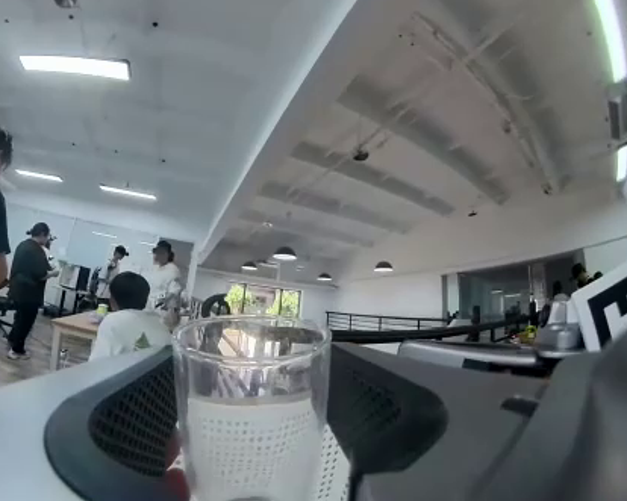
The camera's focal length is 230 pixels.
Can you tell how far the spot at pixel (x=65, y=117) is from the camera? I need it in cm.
Approx. 193.3 cm.
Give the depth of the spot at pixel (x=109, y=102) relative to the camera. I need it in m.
Approx. 2.018 m.
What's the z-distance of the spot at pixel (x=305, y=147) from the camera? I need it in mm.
Approx. 3743 mm.
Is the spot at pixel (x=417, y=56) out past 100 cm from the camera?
Yes.
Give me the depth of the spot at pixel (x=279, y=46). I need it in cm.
Approx. 187.6 cm.
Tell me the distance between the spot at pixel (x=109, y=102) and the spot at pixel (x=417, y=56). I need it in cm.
Approx. 406.3 cm.
